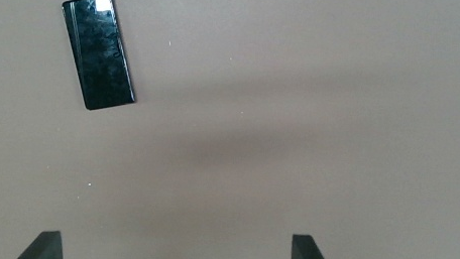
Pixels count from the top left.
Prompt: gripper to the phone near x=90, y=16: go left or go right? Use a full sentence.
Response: The phone near x=90, y=16 lies to the gripper's left.

